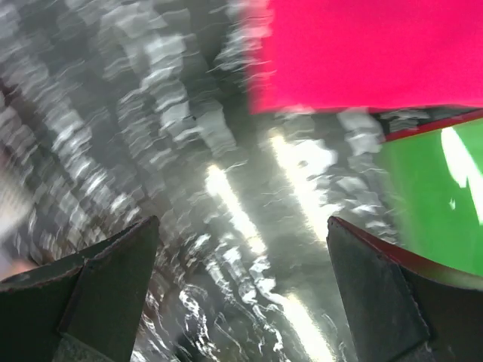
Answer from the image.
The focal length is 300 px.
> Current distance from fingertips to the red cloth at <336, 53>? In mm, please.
150
